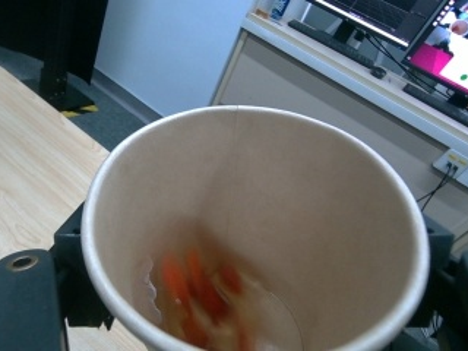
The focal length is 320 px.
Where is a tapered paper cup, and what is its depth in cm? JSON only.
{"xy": [252, 225], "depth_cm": 12.4}
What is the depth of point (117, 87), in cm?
182.7
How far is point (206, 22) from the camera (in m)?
1.41
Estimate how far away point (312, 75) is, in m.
1.29
